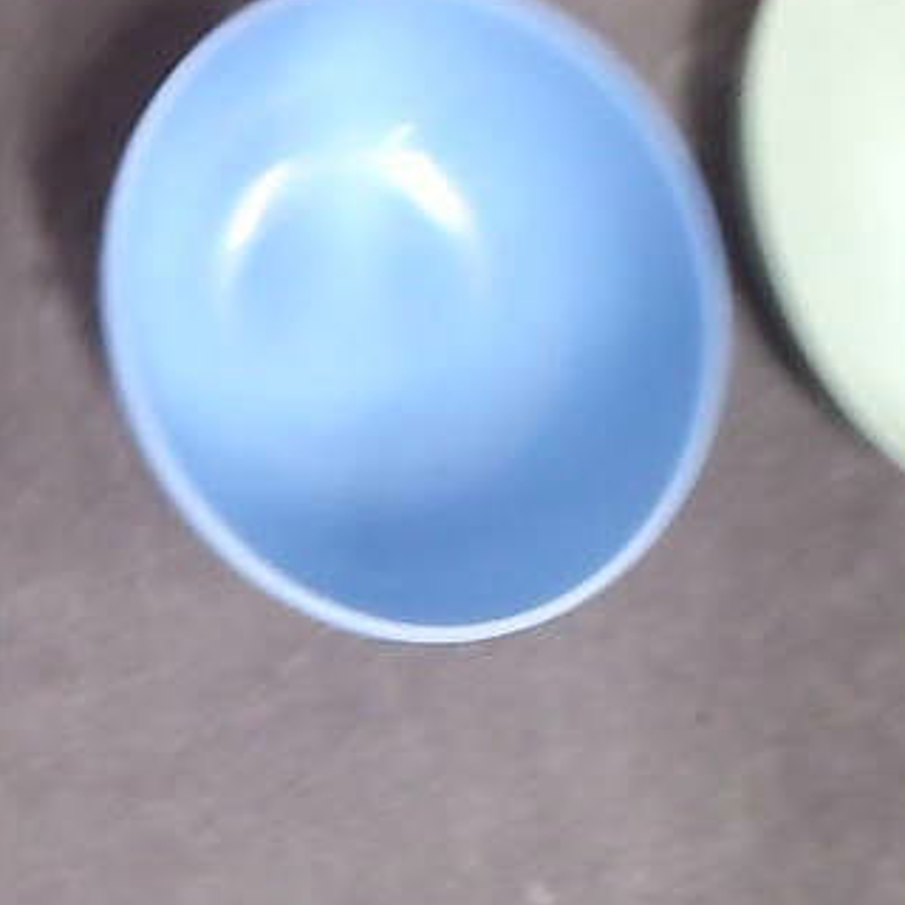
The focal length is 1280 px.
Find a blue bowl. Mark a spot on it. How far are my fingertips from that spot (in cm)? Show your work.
Where the fingertips would meet: at (478, 586), depth ≈ 12.3 cm
Blue bowl: at (419, 289), depth ≈ 31.1 cm
Forward = object depth - fingertip depth = 31.1 - 12.3 = 18.8 cm
Right of the fingertips ≈ -1.3 cm
Down from the fingertips ≈ -2.7 cm
Straight-line distance = √(forward² + right² + down²) = √(18.8² + (-1.3)² + (-2.7)²) = 19.0 cm
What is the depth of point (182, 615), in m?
0.28
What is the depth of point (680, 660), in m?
0.34
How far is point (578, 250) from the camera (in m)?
0.31
